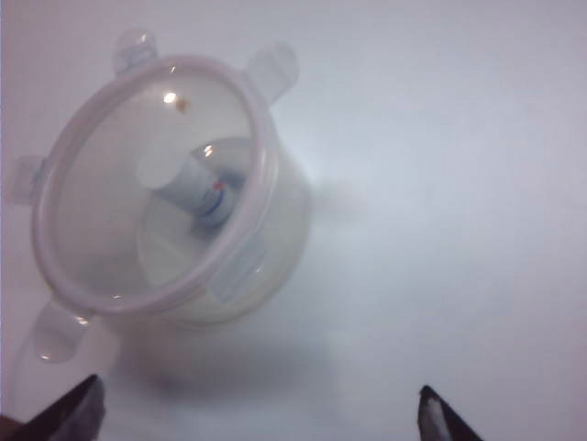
how much do we shift the wrist sideways to center the fingers on the lid
Use a full sentence.
The sideways correction needed to align the end effector with the lid is 7.6 cm left.

Find the distance between the lid and the camera. Use a full sentence.
From the look of it, the lid is 24.3 cm from the camera.

